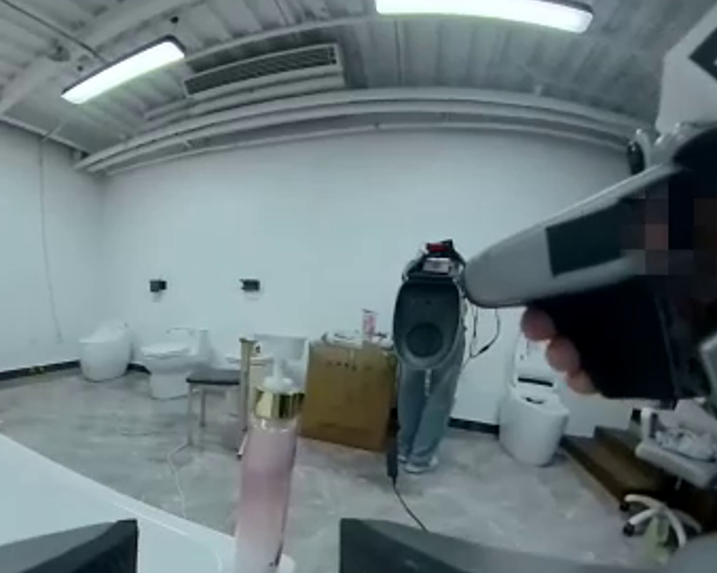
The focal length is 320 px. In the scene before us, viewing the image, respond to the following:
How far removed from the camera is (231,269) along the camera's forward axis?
124.01 inches

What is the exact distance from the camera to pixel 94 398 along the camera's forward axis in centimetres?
202.3

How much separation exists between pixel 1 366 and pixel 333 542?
12.672 feet

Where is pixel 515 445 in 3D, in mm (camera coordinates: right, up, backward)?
(1220, -1083, -2220)

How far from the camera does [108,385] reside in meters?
2.452

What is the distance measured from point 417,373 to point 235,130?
2737 mm

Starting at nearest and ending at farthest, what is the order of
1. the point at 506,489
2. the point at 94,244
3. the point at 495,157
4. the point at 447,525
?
the point at 447,525
the point at 506,489
the point at 495,157
the point at 94,244

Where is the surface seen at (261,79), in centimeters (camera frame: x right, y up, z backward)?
(-67.5, 175.1, -247.0)

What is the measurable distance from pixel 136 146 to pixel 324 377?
3236 mm

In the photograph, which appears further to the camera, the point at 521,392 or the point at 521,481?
the point at 521,392

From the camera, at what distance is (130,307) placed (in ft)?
10.774

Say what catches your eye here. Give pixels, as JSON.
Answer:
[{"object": "bottle", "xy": [263, 491]}]

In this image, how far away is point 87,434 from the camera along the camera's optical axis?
54.06 inches

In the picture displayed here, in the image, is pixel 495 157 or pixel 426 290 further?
pixel 495 157

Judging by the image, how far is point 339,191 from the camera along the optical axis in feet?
10.096

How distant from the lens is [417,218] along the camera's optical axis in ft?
9.747

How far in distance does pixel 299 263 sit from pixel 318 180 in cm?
81.0

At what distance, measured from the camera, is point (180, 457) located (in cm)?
139.4
